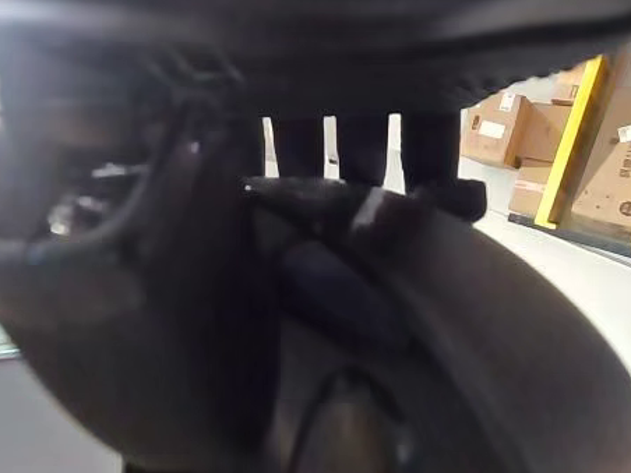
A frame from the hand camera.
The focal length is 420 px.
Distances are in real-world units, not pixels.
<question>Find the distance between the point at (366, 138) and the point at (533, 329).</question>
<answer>About 2.9 inches</answer>
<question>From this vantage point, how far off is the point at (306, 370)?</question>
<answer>About 2.7 inches</answer>
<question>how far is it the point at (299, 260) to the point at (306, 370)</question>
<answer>About 0.7 inches</answer>
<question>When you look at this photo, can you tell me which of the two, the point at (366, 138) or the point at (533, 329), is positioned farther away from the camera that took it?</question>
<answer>The point at (366, 138)</answer>
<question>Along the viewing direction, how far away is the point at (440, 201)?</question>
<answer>About 4.9 inches</answer>
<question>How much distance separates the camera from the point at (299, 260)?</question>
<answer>About 2.7 inches</answer>
